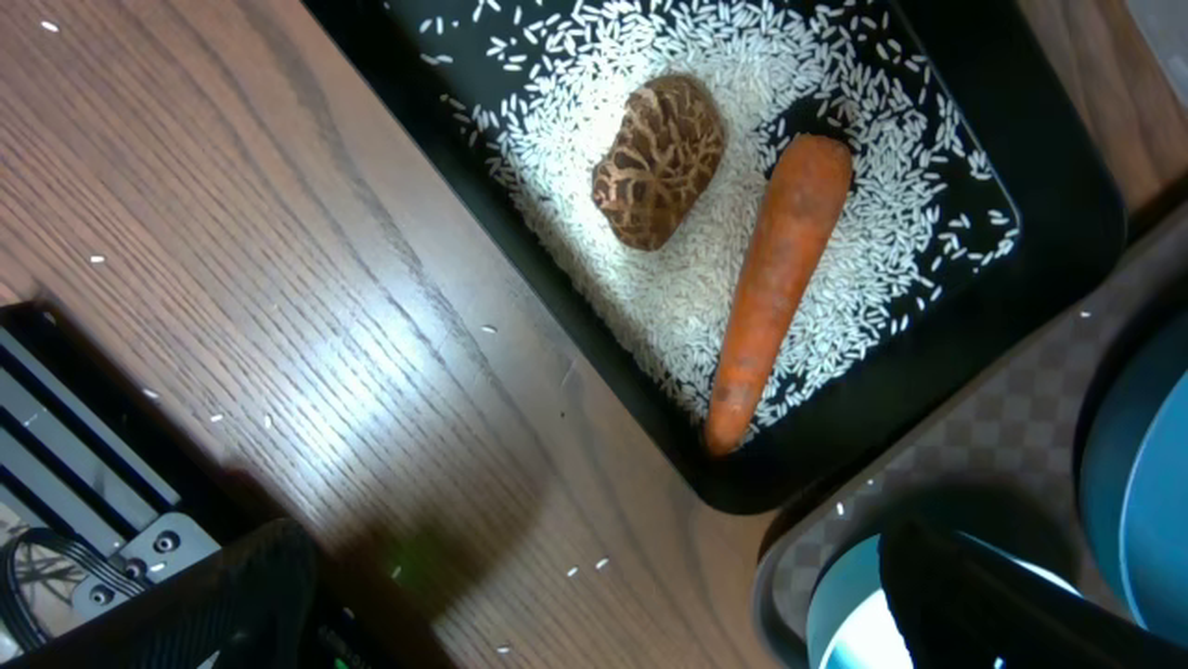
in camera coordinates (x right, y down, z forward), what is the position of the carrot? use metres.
0.077, -0.059, 0.215
